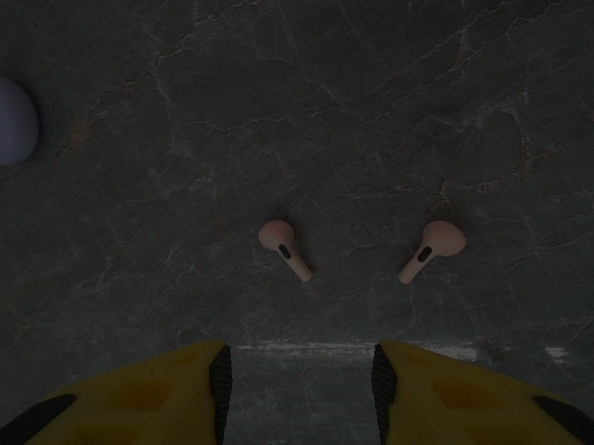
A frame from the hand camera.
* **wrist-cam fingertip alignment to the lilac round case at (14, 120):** 6 inches to the left / 1 inch up
